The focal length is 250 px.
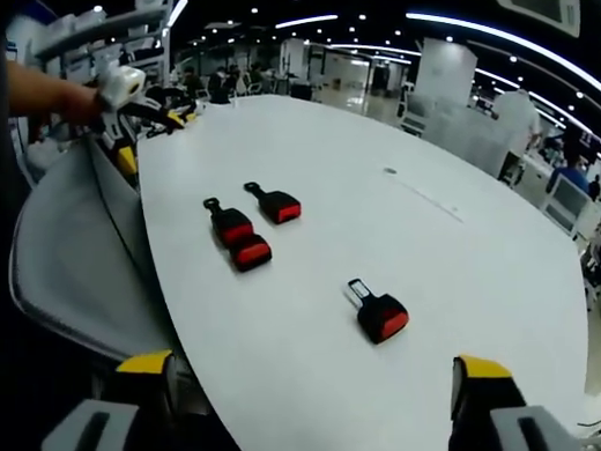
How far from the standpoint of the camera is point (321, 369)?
21.8cm

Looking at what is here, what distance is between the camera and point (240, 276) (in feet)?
1.024

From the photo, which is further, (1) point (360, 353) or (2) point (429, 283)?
(2) point (429, 283)

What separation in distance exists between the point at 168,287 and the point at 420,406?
1.115 ft

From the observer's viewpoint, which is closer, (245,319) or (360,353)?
(360,353)

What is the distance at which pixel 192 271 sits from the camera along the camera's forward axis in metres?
0.312

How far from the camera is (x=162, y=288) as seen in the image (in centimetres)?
28.3

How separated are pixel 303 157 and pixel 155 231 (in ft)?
1.417

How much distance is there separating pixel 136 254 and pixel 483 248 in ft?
2.148

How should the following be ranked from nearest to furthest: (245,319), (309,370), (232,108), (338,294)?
1. (309,370)
2. (245,319)
3. (338,294)
4. (232,108)

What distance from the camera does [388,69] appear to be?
476.1 centimetres

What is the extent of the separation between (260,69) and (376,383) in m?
6.495

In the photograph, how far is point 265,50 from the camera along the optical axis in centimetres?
494.5

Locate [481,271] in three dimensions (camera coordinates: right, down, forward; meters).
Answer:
(0.328, 0.073, 0.349)

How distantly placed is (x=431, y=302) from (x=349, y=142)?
65.8 centimetres

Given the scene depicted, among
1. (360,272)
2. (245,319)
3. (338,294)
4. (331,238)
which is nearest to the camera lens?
(245,319)

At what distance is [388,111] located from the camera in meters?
4.777

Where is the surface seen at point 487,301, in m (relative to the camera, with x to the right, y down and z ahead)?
(0.302, 0.112, 0.295)

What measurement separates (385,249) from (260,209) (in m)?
0.228

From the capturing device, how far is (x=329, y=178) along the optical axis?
0.560 meters

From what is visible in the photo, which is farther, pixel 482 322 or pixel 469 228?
pixel 469 228

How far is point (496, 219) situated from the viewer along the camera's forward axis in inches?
20.30

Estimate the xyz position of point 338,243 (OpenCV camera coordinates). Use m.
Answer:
(0.059, 0.028, 0.379)
